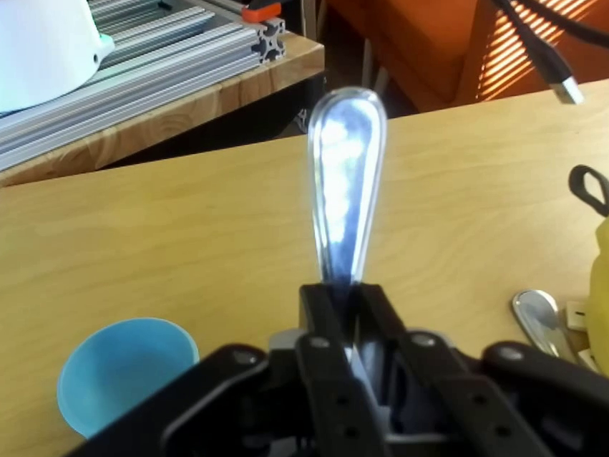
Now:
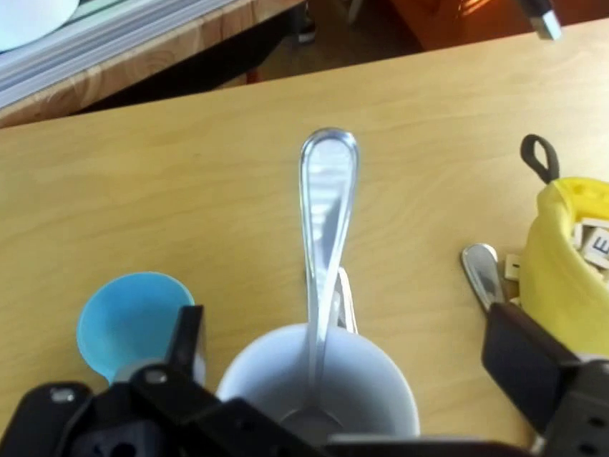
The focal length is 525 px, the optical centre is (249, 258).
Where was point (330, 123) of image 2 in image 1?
hidden
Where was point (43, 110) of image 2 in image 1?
[55, 169]
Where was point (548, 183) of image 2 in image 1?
[607, 215]
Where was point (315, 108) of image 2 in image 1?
hidden
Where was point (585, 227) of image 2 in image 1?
out of view
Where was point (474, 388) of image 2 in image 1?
out of view
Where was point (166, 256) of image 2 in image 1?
[171, 306]
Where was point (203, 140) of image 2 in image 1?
[217, 192]
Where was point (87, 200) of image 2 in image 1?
[90, 251]
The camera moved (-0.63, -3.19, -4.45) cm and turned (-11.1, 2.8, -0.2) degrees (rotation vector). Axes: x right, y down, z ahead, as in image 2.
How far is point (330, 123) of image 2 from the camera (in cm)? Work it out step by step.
Same point in image 1: hidden, so can't triangulate
Depth ~ 44.8 cm
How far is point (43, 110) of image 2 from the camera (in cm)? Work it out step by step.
Same point in image 1: (55, 169)
Lens distortion: small
Corrected for the turn = (55, 169) rotated by (11.1, -2.8, 0.2) degrees = (14, 56)
Shift in y = 56 - 110 = -54 px
Pixels from centre = 56 - 258 = -202 px
Depth = (focal length * move down - pixels from centre * move ahead) / shift = (525 * (-3.19) - (-202) * (-4.45)) / (-54) = (-1674.75 - 898.9) / (-54) = -2573.65 / (-54) = 47.7 cm
